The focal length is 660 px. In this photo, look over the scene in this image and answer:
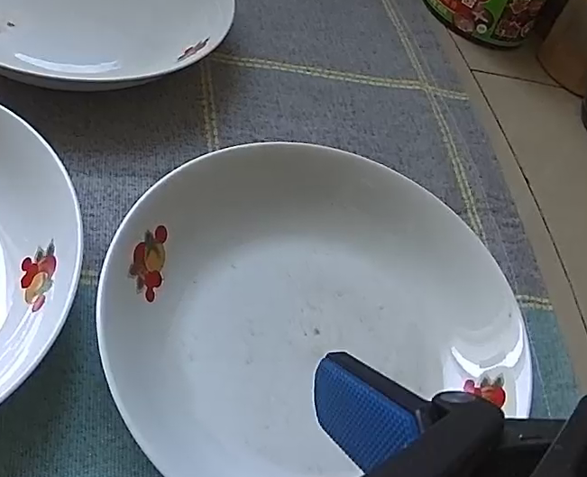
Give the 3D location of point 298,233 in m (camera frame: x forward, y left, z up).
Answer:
(0.309, -0.002, 0.002)

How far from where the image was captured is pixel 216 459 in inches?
9.18

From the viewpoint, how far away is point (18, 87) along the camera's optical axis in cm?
32.3

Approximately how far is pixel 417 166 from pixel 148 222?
0.578 feet

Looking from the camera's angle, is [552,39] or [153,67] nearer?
[153,67]

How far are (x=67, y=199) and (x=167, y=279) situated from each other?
0.052 m

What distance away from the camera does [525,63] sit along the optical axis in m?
0.497

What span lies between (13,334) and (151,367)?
5.2 cm

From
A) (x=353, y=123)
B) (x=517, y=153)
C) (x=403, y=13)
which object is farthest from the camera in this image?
(x=403, y=13)

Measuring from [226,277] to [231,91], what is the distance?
0.419 feet

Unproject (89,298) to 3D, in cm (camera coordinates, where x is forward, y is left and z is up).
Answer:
(26.4, 8.2, -2.5)

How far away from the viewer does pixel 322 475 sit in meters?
0.247

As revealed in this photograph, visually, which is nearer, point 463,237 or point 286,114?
point 463,237

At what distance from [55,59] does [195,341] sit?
0.586ft

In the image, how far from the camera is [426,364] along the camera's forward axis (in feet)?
0.950

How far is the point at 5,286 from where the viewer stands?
24.6 centimetres

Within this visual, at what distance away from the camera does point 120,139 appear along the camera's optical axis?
12.65 inches

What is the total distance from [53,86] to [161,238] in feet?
0.336

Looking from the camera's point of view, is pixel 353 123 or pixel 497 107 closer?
pixel 353 123

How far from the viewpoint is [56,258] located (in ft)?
0.792

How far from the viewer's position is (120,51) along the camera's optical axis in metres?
0.352

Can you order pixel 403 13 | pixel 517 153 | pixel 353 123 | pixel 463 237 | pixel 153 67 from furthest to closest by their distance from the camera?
pixel 403 13 → pixel 517 153 → pixel 353 123 → pixel 153 67 → pixel 463 237

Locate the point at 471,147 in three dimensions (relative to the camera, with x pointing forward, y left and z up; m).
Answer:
(0.399, -0.111, 0.053)
